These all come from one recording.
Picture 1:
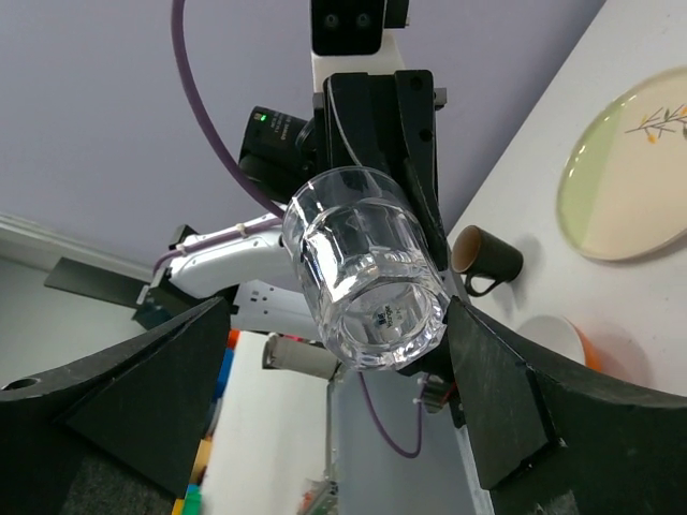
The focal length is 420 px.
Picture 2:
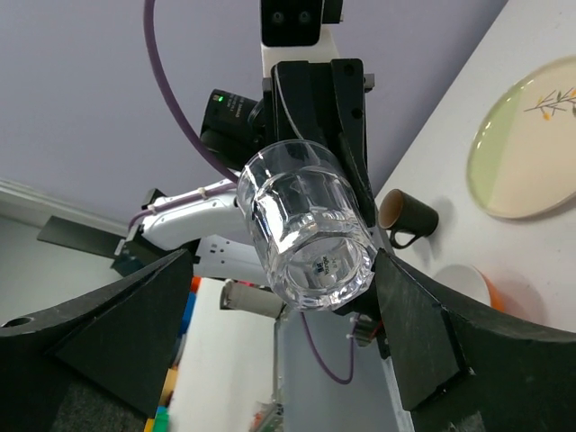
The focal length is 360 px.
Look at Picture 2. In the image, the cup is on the right.
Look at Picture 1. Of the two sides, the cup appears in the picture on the right.
